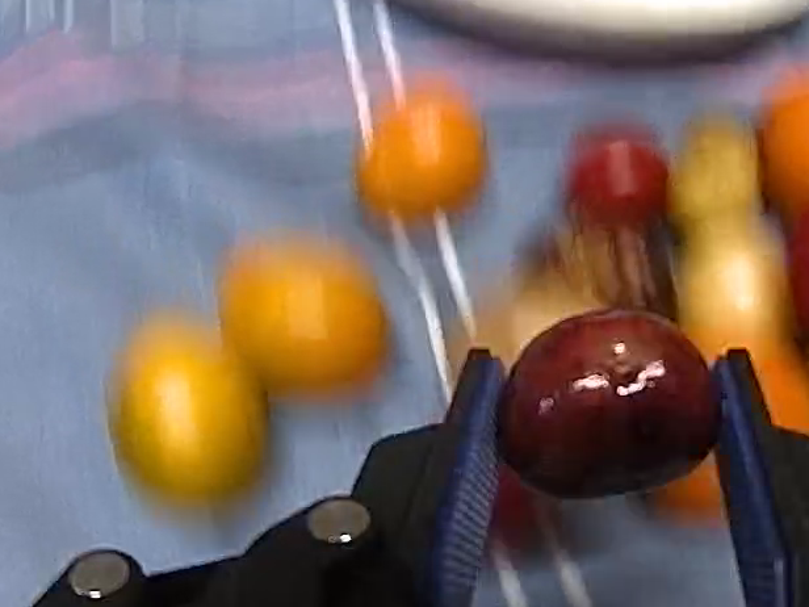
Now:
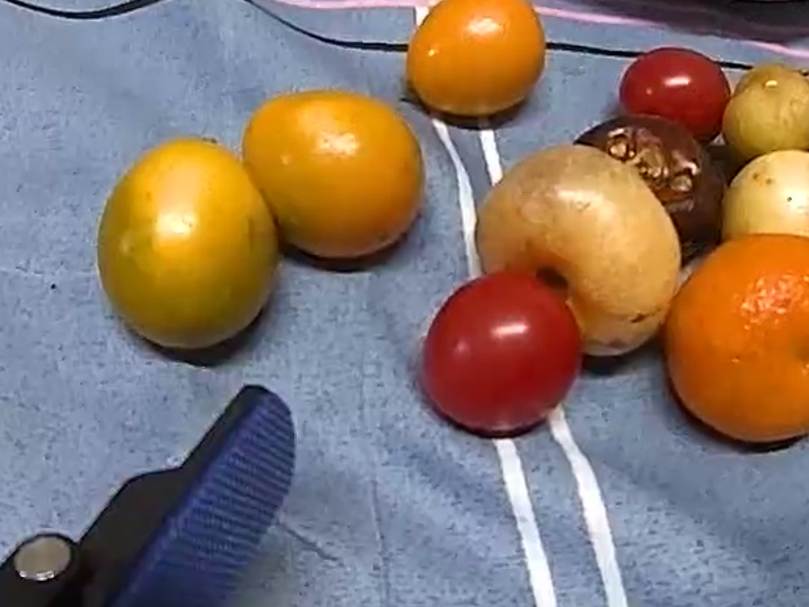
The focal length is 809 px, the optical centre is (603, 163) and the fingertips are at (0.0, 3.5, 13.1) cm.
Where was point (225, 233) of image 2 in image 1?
[218, 413]
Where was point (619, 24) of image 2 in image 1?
[558, 87]
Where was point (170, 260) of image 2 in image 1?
[174, 447]
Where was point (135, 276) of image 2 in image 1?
[147, 458]
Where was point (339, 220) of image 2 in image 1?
[317, 370]
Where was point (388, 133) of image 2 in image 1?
[351, 275]
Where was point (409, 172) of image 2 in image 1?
[374, 309]
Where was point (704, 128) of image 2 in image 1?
[649, 212]
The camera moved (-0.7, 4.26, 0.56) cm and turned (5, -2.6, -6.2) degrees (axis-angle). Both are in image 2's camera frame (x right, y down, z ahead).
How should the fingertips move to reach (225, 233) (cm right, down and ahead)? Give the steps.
Same point in image 1: (218, 413)
Lens distortion: too large to triangulate
Estimated depth ~ 13.9 cm
Right of the camera ~ -7.1 cm
Down from the camera ~ 1.3 cm
Offset = (right, down, depth) - fingertips = (-7.1, 1.3, 13.9) - (0.0, 3.5, 13.1) = (-7.1, -2.2, 0.8) cm
Between the fingers? no
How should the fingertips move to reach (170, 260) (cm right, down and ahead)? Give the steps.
Same point in image 1: (174, 447)
Lens distortion: too large to triangulate
Estimated depth ~ 13.2 cm
Right of the camera ~ -7.9 cm
Down from the camera ~ 1.8 cm
Offset = (right, down, depth) - fingertips = (-7.9, 1.8, 13.2) - (0.0, 3.5, 13.1) = (-7.9, -1.7, 0.1) cm
Between the fingers? no
